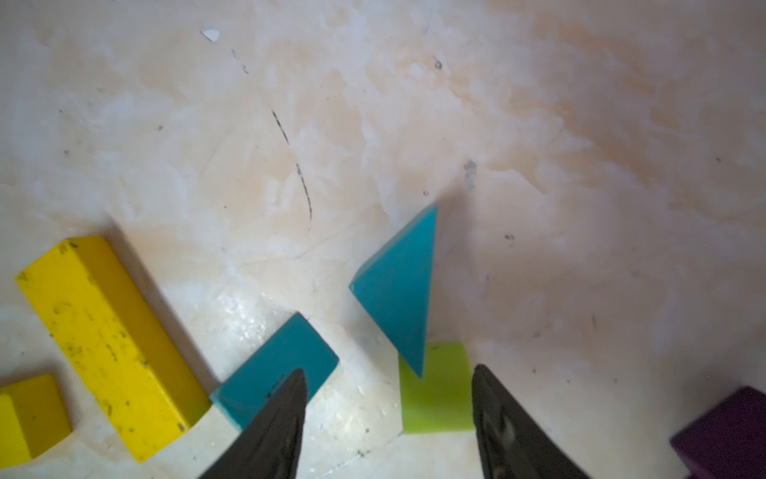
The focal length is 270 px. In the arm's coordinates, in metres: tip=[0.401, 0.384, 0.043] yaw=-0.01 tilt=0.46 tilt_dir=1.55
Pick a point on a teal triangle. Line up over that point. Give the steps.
Teal triangle: pixel (397, 290)
Spot straight below the gripper: (386, 354)
Error right in the image ≈ 0.005 m
Error up in the image ≈ 0.034 m
Image right, in the arm's axes = (cos(yaw), sin(yaw)) = (cos(-0.01), sin(-0.01)) = (1.000, -0.010)
Image up, in the arm's axes = (-sin(yaw), cos(yaw)) = (0.010, 1.000)
Move = error right * image right + error up * image up = 0.005 * (1.000, -0.010) + 0.034 * (0.010, 1.000) = (0.005, 0.034) m
New position = tip + move = (0.401, 0.384) + (0.005, 0.034) = (0.406, 0.418) m
Distance to move = sqrt(0.005^2 + 0.034^2) = 0.034 m
Lined up before the move (within 0.02 m)? 0.034 >= 0.02, so no
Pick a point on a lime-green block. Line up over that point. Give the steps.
Lime-green block: pixel (439, 390)
Spot straight below the gripper: (386, 354)
Error right in the image ≈ 0.021 m
Error up in the image ≈ -0.006 m
Image right, in the arm's axes = (cos(yaw), sin(yaw)) = (cos(-0.01), sin(-0.01)) = (1.000, -0.010)
Image up, in the arm's axes = (-sin(yaw), cos(yaw)) = (0.010, 1.000)
Move = error right * image right + error up * image up = 0.021 * (1.000, -0.010) + (-0.006) * (0.010, 1.000) = (0.021, -0.006) m
New position = tip + move = (0.401, 0.384) + (0.021, -0.006) = (0.422, 0.378) m
Distance to move = sqrt(0.021^2 + (-0.006)^2) = 0.022 m
Lined up before the move (within 0.02 m)? 0.022 >= 0.02, so no
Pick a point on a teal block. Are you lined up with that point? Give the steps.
Teal block: pixel (278, 370)
Spot straight below the gripper: (386, 354)
Error right in the image ≈ -0.044 m
Error up in the image ≈ 0.000 m
Image right, in the arm's axes = (cos(yaw), sin(yaw)) = (cos(-0.01), sin(-0.01)) = (1.000, -0.010)
Image up, in the arm's axes = (-sin(yaw), cos(yaw)) = (0.010, 1.000)
Move = error right * image right + error up * image up = -0.044 * (1.000, -0.010) + 0.000 * (0.010, 1.000) = (-0.044, 0.000) m
New position = tip + move = (0.401, 0.384) + (-0.044, 0.000) = (0.357, 0.384) m
Distance to move = sqrt((-0.044)^2 + 0.000^2) = 0.044 m
Lined up (within 0.02 m)? 0.044 >= 0.02, so no
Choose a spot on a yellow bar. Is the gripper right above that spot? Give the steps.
Yellow bar: pixel (108, 340)
Spot straight below the gripper: (386, 354)
Error right in the image ≈ -0.114 m
Error up in the image ≈ 0.011 m
Image right, in the arm's axes = (cos(yaw), sin(yaw)) = (cos(-0.01), sin(-0.01)) = (1.000, -0.010)
Image up, in the arm's axes = (-sin(yaw), cos(yaw)) = (0.010, 1.000)
Move = error right * image right + error up * image up = -0.114 * (1.000, -0.010) + 0.011 * (0.010, 1.000) = (-0.114, 0.012) m
New position = tip + move = (0.401, 0.384) + (-0.114, 0.012) = (0.287, 0.396) m
Distance to move = sqrt((-0.114)^2 + 0.012^2) = 0.115 m
Lined up (within 0.02 m)? 0.115 >= 0.02, so no
